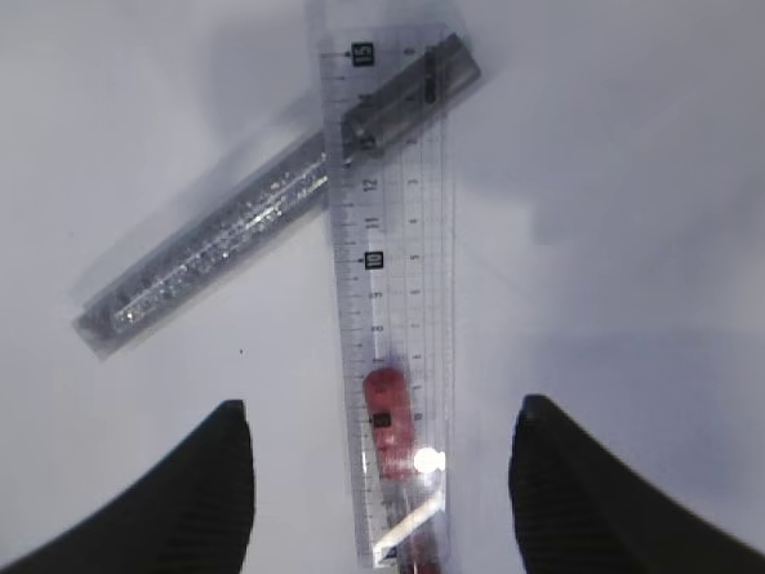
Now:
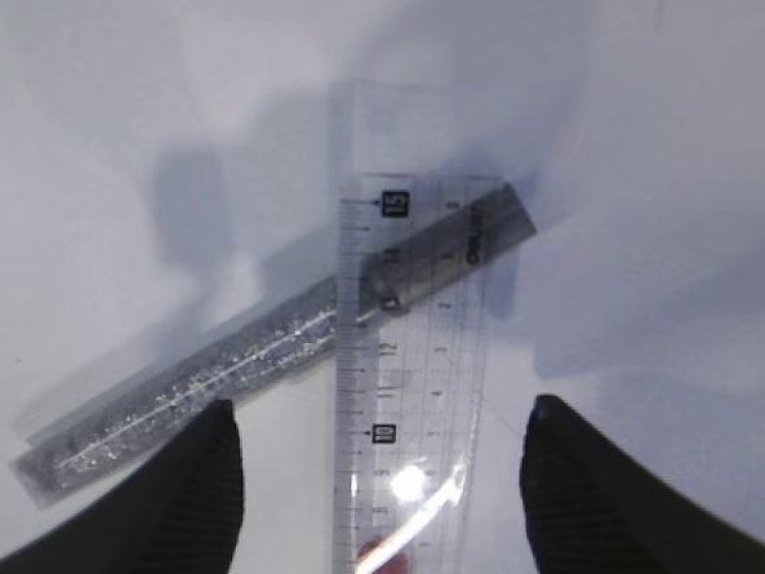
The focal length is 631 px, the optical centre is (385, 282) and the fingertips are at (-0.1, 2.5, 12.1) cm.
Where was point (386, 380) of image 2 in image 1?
[371, 212]
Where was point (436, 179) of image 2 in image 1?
[394, 30]
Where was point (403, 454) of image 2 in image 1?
[391, 277]
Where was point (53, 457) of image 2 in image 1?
[109, 308]
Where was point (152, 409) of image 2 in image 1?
[187, 258]
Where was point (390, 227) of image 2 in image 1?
[361, 75]
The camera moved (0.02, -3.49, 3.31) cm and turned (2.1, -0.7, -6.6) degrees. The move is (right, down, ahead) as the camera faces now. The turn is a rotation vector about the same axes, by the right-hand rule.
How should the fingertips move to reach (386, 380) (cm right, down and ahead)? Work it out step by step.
Match in image 1: (371, 212)
Lens distortion: small
Corrected for the turn = (371, 212) rotated by (-2.1, 0.7, 6.6) degrees = (386, 235)
Shift in y = 235 − 380 = -145 px
Pixels from centre = 235 − 282 = -47 px
Depth = (focal length × move down − pixels from centre × move ahead) ÷ shift = (631 × (-3.49) − (-47) × 3.31) ÷ (-145) = (-2202.19 − (-155.57)) ÷ (-145) = -2046.62 ÷ (-145) = 14.1 cm
Right of the camera = (x − centre x) × depth ÷ focal length = (386 − 385) × 14.1 ÷ 631 = 0.0 cm
Down from the camera = (y − centre y) × depth ÷ focal length = (380 − 282) × 14.1 ÷ 631 = 2.2 cm
From the fingertips = (right, down, depth) − fingertips = (0.0, 2.2, 14.1) − (-0.1, 2.5, 12.1) = (0.1, -0.3, 2.0) cm
Would closing now pinch that exact spot? no
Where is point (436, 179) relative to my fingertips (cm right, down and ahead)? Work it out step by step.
Match in image 1: (394, 30)
Lens distortion: small
Corrected for the turn = (394, 30) rotated by (-2.1, 0.7, 6.6) degrees = (429, 59)
Shift in y = 59 − 179 = -120 px
Pixels from centre = 59 − 282 = -223 px
Depth = (focal length × move down − pixels from centre × move ahead) ÷ shift = (631 × (-3.49) − (-223) × 3.31) ÷ (-120) = (-2202.19 − (-738.13)) ÷ (-120) = -1464.06 ÷ (-120) = 12.2 cm
Right of the camera = (x − centre x) × depth ÷ focal length = (436 − 385) × 12.2 ÷ 631 = 1.0 cm
Down from the camera = (y − centre y) × depth ÷ focal length = (179 − 282) × 12.2 ÷ 631 = -2.0 cm
From the fingertips = (right, down, depth) − fingertips = (1.0, -2.0, 12.2) − (-0.1, 2.5, 12.1) = (1.1, -4.5, 0.1) cm
Would closing now pinch that exact spot? no
